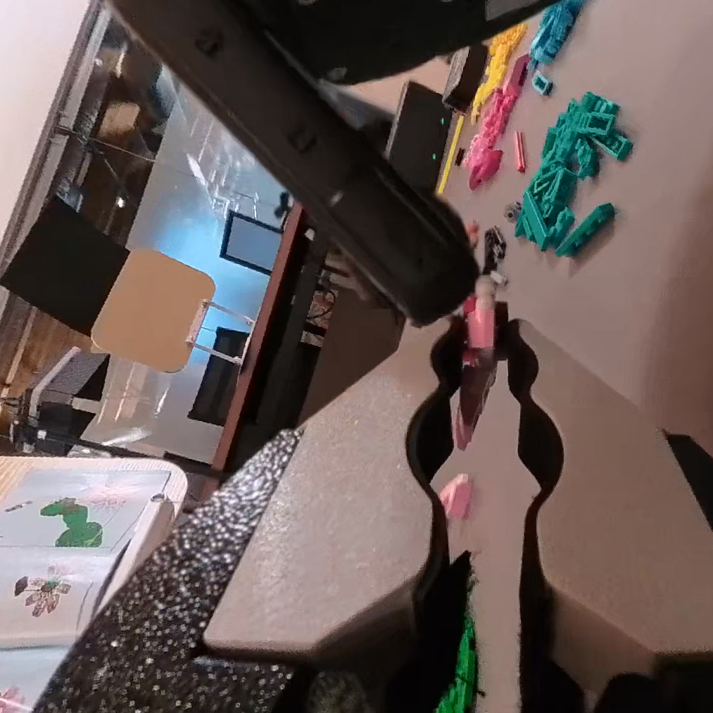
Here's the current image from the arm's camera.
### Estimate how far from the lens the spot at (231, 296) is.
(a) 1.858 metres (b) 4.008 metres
(b) 4.008 metres

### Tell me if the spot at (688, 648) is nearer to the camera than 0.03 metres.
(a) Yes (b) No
(b) No

